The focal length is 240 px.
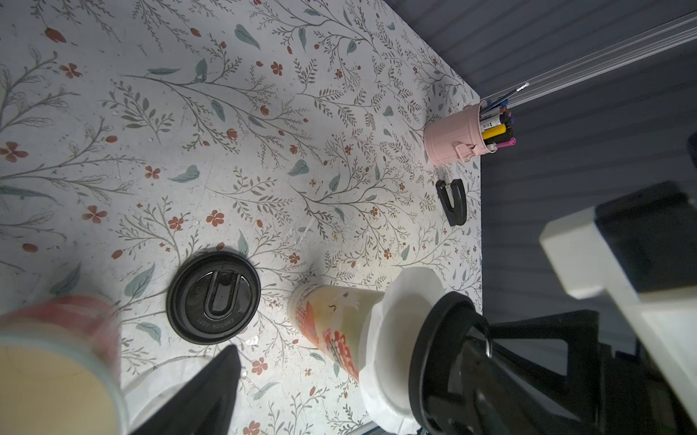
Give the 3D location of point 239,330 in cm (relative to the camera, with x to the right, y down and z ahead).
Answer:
(-11.7, 11.5, 26.5)

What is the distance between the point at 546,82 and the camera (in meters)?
0.62

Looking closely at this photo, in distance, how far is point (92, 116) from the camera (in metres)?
0.21

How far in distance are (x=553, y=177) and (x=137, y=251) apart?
0.81 meters

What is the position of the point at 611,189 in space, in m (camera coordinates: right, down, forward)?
(0.564, -0.057, 0.520)

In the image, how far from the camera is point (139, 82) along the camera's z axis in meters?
0.23

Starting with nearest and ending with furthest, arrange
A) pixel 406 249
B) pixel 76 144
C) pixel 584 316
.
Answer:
1. pixel 584 316
2. pixel 76 144
3. pixel 406 249

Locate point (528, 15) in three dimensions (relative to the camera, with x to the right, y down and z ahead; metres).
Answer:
(0.358, -0.375, 0.482)

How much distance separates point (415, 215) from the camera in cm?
49.0

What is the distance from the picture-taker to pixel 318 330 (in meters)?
0.24

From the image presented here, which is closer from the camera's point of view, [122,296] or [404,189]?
[122,296]

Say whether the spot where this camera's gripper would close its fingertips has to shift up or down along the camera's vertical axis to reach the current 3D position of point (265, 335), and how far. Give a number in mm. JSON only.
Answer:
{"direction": "down", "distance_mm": 83}

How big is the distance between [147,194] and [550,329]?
0.34 m

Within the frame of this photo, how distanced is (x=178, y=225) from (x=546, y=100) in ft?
2.74

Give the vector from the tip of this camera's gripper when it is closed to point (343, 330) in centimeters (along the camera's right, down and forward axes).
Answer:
(-0.4, 4.0, 11.4)

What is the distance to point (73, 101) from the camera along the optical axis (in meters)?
0.21

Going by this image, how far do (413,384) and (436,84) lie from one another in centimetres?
60.3

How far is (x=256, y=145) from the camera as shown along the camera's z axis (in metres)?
0.30

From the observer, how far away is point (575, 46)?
539 mm

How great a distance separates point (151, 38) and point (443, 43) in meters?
0.56

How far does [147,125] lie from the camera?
236 millimetres

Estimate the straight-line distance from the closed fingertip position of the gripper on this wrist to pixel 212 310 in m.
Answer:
0.20

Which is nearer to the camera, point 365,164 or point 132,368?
point 132,368

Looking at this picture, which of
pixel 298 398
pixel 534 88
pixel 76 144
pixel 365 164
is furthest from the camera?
pixel 534 88

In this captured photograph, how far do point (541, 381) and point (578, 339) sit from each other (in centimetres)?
3.7

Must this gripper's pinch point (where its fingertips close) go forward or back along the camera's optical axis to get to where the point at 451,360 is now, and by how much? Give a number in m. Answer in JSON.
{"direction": "forward", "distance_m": 0.047}

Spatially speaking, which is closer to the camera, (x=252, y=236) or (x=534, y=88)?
(x=252, y=236)
